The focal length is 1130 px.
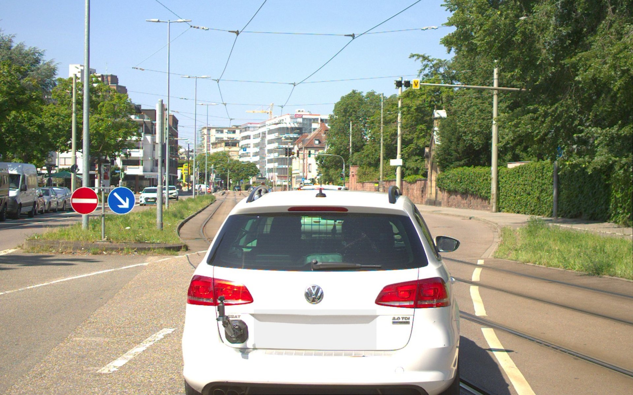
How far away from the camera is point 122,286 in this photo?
16169 millimetres

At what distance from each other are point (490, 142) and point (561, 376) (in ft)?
205

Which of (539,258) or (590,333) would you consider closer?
(590,333)

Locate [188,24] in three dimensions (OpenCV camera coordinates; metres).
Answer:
(-6.72, -8.97, 60.20)

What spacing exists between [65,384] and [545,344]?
4529mm

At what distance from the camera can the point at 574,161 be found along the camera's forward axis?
132 ft

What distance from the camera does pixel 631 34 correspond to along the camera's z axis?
35552 mm

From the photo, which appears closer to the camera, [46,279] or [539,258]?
[46,279]

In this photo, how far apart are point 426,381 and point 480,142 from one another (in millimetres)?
68527

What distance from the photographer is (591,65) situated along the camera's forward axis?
37182 mm

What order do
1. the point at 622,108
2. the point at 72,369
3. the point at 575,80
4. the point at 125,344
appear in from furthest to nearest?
1. the point at 575,80
2. the point at 622,108
3. the point at 125,344
4. the point at 72,369

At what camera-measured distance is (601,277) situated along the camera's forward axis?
1813 cm

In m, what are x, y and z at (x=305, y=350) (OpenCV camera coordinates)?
(-0.05, 0.86, 6.19)

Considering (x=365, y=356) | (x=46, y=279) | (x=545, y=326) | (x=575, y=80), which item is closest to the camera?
(x=365, y=356)

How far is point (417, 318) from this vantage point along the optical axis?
6206 mm

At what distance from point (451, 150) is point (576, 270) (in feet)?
186

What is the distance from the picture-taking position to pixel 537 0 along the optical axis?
39361 mm

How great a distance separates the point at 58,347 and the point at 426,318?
4811mm

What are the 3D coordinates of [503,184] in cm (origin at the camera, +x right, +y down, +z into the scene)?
(985, -45, 5886)

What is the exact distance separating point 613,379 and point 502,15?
30968mm

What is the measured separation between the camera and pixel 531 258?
22.1 m

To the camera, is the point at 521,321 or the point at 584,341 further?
the point at 521,321

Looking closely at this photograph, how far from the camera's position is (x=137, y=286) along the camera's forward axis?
16164 mm
